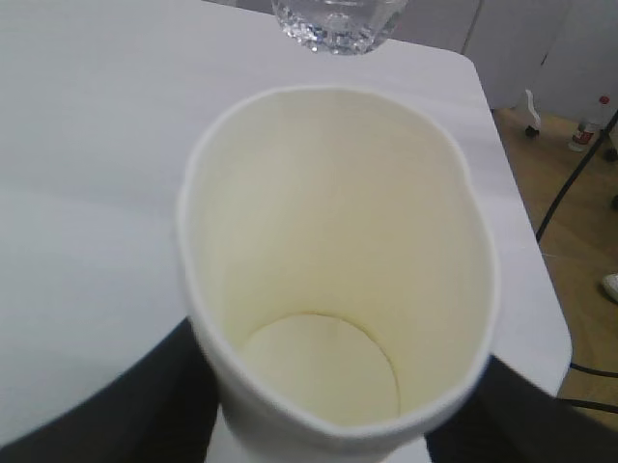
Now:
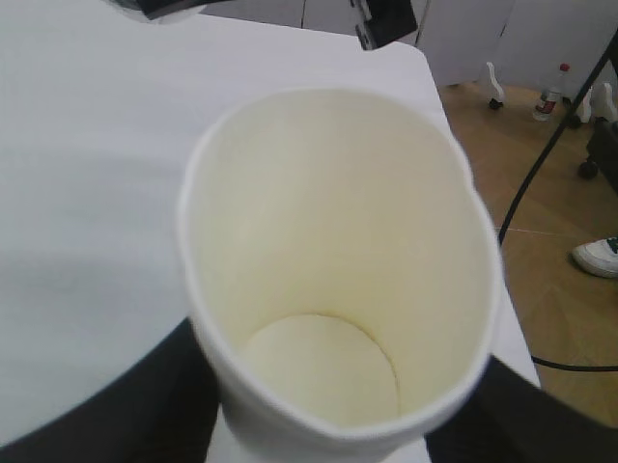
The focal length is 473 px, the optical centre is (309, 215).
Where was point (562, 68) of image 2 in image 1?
[601, 100]
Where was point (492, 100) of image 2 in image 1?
[529, 128]
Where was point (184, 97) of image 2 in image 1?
[256, 82]
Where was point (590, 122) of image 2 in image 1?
out of view
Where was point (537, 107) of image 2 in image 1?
[574, 137]
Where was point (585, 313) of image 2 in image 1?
[610, 342]
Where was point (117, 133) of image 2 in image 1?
[199, 106]
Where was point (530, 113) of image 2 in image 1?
[566, 143]
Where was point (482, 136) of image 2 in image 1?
[516, 161]
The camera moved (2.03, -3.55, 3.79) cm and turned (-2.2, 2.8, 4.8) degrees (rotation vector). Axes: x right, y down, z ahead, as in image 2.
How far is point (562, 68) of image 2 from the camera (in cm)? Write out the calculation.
Same point in image 1: (601, 100)
Lens distortion: small
With the camera's turn undone = (601, 100) rotated by (2.2, -2.8, -4.8) degrees = (562, 61)
Shift in y = 61 - 68 = -7 px, too small to triangulate
Estimated depth: about 188.6 cm
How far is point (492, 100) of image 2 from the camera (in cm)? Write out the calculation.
Same point in image 1: (529, 128)
Lens distortion: small
With the camera's turn undone = (529, 128) rotated by (2.2, -2.8, -4.8) degrees = (495, 94)
Shift in y = 94 - 100 = -6 px, too small to triangulate
Estimated depth: about 190.5 cm
